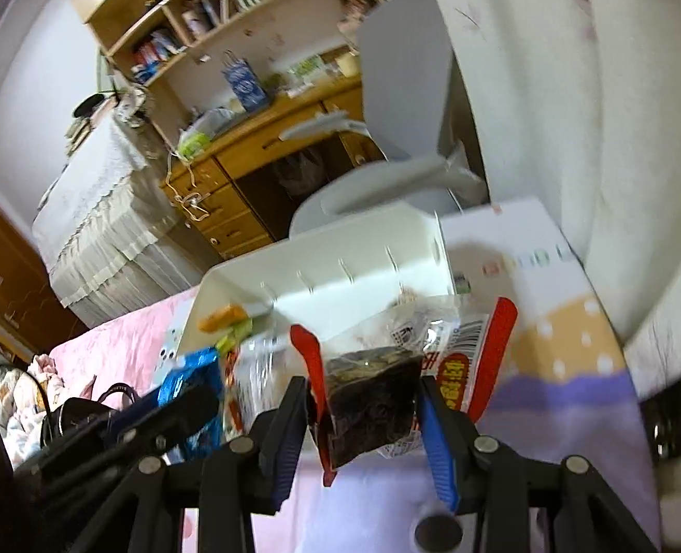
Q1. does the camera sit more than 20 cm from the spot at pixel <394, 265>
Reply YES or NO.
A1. YES.

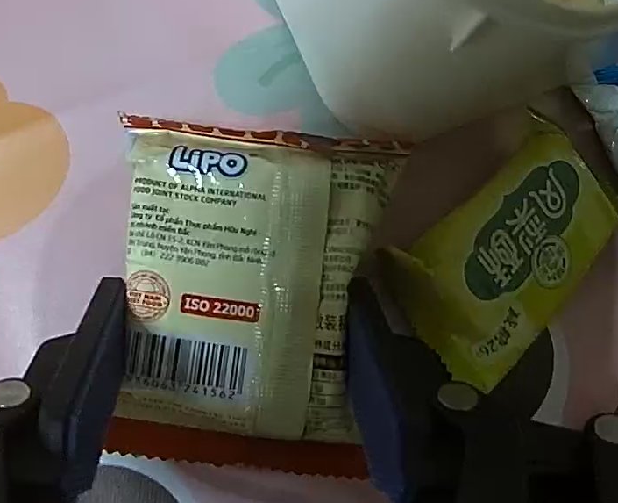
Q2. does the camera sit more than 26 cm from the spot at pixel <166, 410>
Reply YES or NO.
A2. NO.

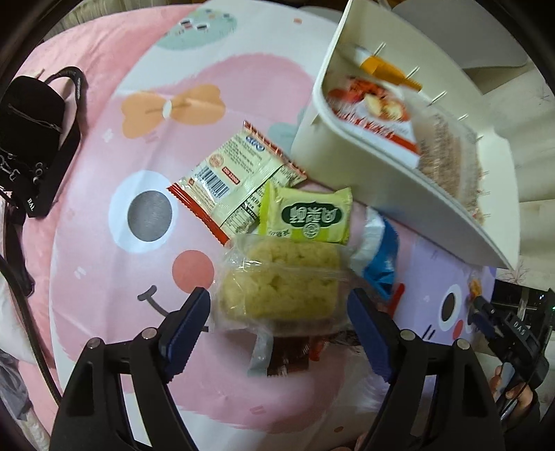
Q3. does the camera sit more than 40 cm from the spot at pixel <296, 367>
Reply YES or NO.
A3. NO.

